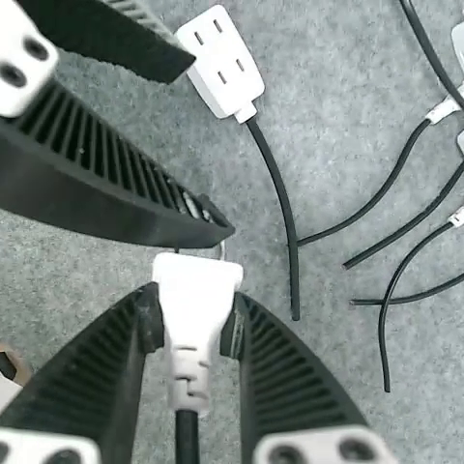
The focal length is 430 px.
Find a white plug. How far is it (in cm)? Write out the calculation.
Pixel: (224, 74)
Edge pixels: (193, 19), (250, 118)
Apparent span = sqrt((250 - 193)^2 + (118 - 19)^2) = 114 px
Real span: about 5.7 cm
Depth = focal length * real span / apparent span = 430 * 5.7 / 114 = 21.5 cm
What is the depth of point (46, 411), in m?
0.081
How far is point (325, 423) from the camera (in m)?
0.080
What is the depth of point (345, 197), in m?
0.279
